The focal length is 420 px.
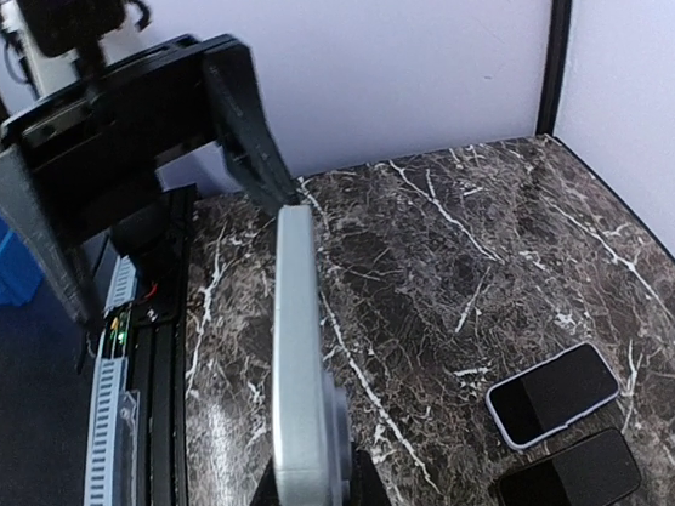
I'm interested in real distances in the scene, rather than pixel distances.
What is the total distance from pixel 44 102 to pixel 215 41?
0.080 m

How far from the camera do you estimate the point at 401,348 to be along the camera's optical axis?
45.6 centimetres

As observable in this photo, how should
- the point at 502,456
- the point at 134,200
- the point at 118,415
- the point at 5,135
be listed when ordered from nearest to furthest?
the point at 5,135, the point at 134,200, the point at 502,456, the point at 118,415

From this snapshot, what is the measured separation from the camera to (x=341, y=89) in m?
0.670

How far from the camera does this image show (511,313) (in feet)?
1.548

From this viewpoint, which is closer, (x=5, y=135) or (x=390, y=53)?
(x=5, y=135)

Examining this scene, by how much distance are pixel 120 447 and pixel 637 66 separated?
0.888 metres

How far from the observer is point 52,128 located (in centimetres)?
14.0

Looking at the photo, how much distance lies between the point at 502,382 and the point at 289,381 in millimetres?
401

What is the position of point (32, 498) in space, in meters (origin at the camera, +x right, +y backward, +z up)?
(-0.351, -0.331, -0.285)

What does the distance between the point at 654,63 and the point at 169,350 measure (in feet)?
2.629

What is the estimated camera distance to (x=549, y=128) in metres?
0.778

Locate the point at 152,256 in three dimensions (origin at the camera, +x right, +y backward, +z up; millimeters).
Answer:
(-249, -523, -4)

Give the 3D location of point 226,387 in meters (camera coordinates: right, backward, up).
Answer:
(-0.123, -0.438, -0.151)

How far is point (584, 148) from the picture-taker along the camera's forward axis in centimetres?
69.2

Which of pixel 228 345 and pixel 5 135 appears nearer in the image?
pixel 5 135

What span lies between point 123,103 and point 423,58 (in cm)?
62.8

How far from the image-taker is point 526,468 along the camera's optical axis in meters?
0.334

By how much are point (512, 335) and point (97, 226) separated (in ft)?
1.424

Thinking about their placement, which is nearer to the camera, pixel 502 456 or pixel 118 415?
pixel 502 456

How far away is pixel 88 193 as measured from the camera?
0.547 ft

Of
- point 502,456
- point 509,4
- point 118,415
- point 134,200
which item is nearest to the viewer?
point 134,200

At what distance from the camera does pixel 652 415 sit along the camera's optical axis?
348 millimetres
